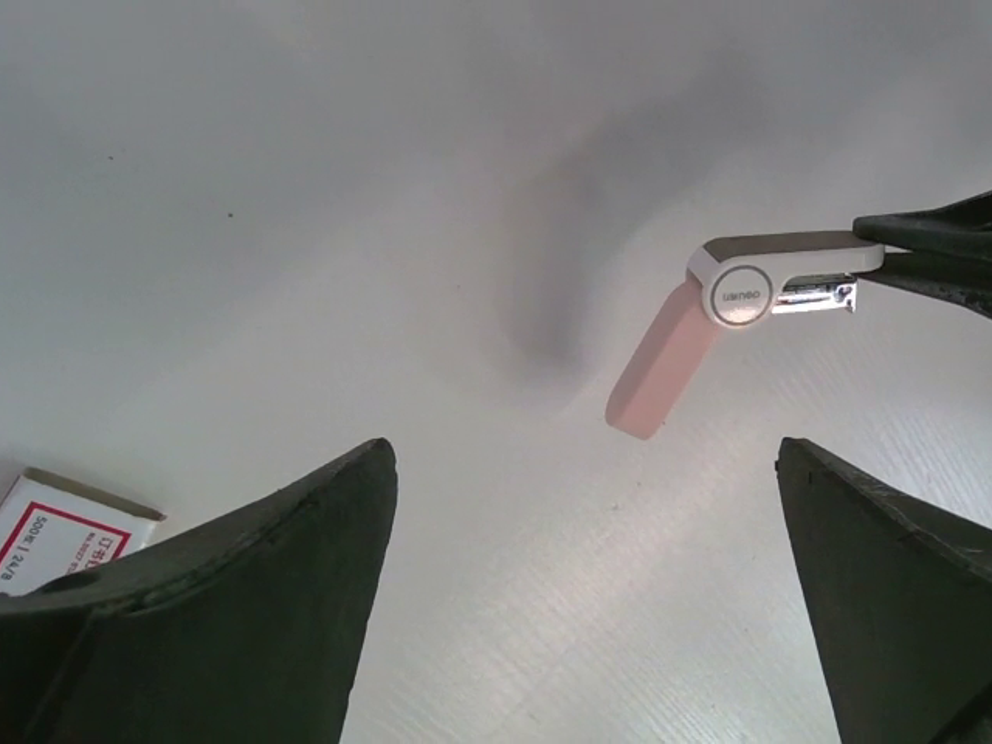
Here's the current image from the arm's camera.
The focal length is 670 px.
The forward distance from the fingertips along the approach axis to the pink-and-white box at <62, 527> is 0.3 in.
The off-center distance of the pink-and-white box at <62, 527> from the gripper centerline is 6.0 in left.
